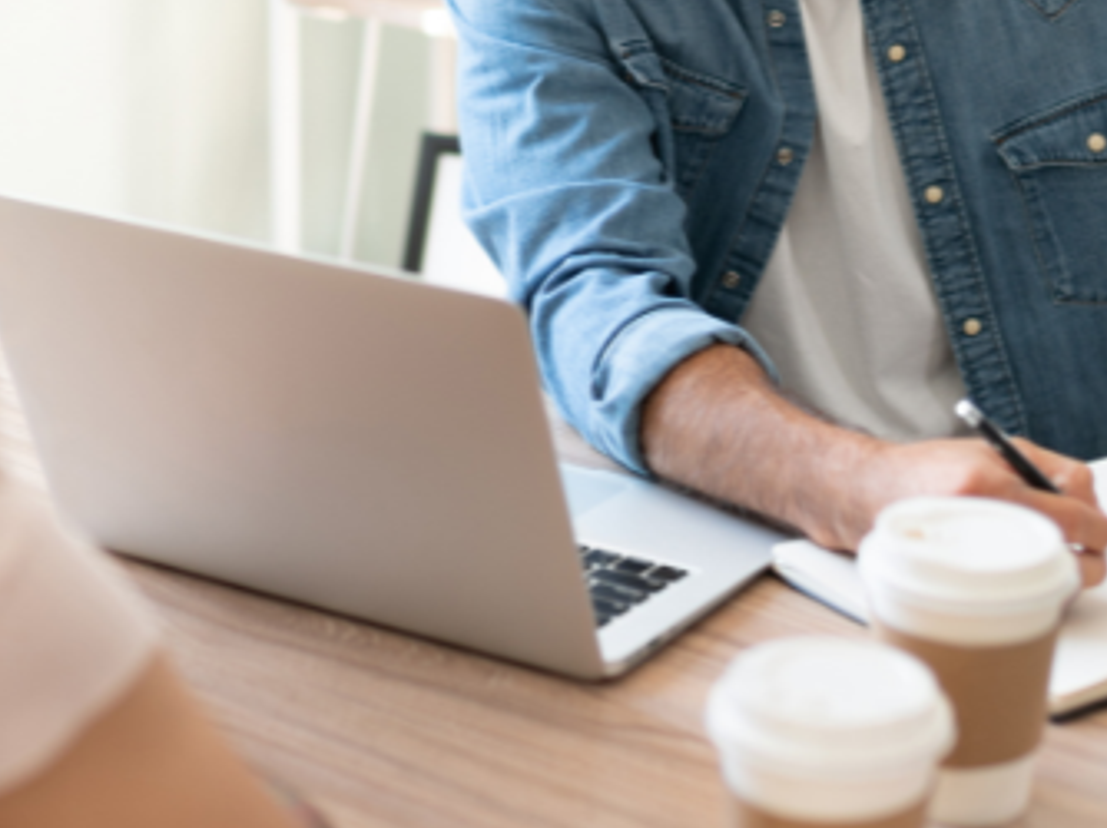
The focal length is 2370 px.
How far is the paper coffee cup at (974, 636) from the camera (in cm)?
93.8
